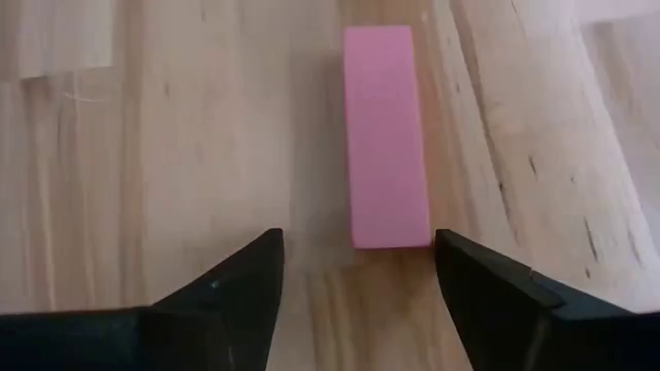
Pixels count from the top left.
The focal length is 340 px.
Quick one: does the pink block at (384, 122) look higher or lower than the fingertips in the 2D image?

higher

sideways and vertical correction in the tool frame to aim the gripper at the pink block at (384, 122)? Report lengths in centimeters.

0.4 right and 3.8 up

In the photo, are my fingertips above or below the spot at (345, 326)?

above

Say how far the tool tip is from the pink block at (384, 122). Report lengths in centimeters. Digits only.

3.9

